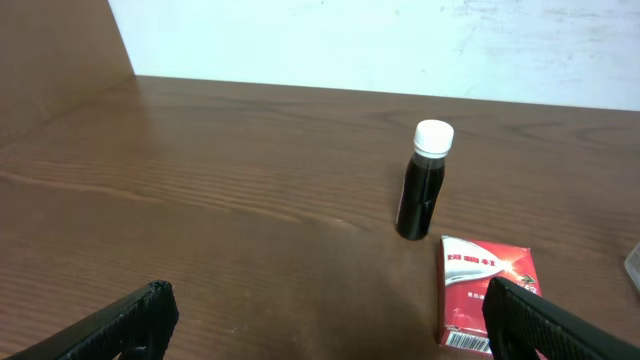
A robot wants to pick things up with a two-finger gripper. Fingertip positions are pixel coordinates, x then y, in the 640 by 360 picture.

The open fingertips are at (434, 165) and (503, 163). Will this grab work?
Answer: No

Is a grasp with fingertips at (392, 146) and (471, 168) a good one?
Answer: Yes

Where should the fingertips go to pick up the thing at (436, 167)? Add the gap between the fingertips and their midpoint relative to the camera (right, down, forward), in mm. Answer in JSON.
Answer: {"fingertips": [[398, 154], [459, 166]], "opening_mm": 50, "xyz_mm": [89, -17, 272]}

